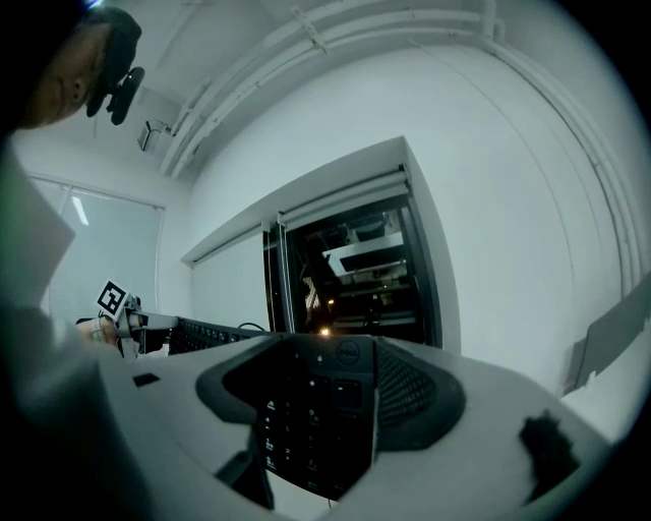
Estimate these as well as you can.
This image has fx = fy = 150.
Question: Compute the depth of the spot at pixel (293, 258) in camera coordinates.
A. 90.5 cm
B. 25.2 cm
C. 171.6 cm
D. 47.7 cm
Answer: A

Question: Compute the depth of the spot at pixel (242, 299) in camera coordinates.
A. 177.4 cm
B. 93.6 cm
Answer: B

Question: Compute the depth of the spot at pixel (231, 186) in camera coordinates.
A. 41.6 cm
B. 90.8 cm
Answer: B

